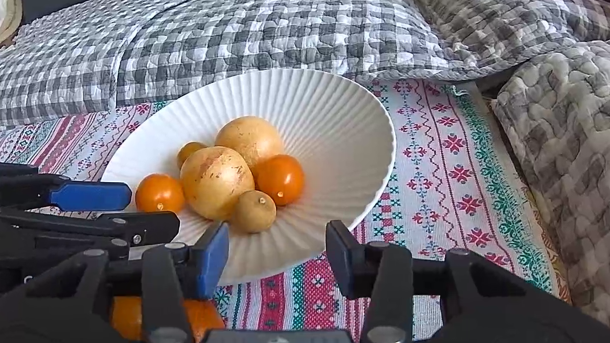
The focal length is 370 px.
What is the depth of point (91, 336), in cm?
5.1
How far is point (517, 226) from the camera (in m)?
0.19
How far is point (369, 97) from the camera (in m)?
0.26
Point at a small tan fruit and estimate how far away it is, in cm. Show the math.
Location: (255, 210)
Edges: (247, 233), (261, 192)
Span in pixels = √((261 − 247)² + (233 − 192)²) = 43 px
True span ≈ 2.6 cm
Distance = focal length × true span ÷ span in pixels = 370 × 2.6 ÷ 43 = 22.4 cm
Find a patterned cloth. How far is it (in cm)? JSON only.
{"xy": [586, 116], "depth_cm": 18.0}
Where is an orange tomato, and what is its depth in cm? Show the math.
Location: (278, 174)
Edges: (270, 158), (289, 203)
Span in pixels = √((289 − 270)² + (203 − 158)²) = 49 px
True span ≈ 3.1 cm
Distance = focal length × true span ÷ span in pixels = 370 × 3.1 ÷ 49 = 23.4 cm
